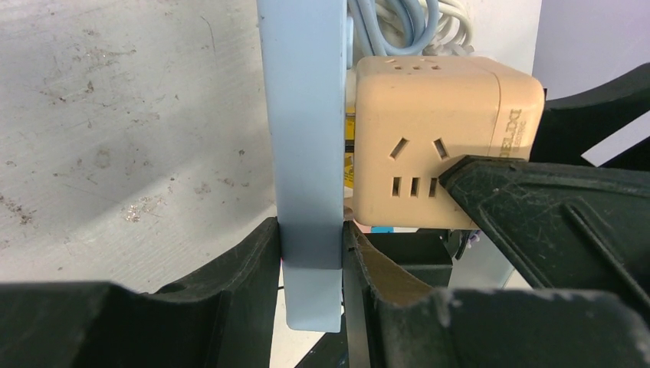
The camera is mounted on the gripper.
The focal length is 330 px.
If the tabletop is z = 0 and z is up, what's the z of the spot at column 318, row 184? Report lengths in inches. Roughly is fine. 4
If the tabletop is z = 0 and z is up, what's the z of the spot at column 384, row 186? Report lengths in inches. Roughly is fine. 5
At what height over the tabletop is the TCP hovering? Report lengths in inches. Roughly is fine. 3
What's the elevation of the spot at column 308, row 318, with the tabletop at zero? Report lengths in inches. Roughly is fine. 4
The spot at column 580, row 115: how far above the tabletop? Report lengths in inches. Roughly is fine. 6
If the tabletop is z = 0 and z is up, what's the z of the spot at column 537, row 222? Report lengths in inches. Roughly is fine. 6
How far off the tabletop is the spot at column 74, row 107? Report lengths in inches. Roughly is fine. 0
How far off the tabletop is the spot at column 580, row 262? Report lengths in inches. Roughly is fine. 7
